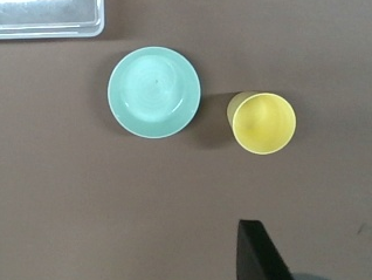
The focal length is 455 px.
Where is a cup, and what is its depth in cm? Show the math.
Pixel: (262, 124)
Edge pixels: (263, 93), (263, 153)
Span in the image = 153 - 93 = 60 px
Physical span ≈ 7.7 cm
Depth = focal length · physical span / span in the image = 455 · 7.7 / 60 = 58.4 cm
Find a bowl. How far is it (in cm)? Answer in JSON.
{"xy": [153, 93], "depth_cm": 63.6}
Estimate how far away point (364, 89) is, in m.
0.634
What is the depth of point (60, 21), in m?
0.623
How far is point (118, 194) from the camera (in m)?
0.651
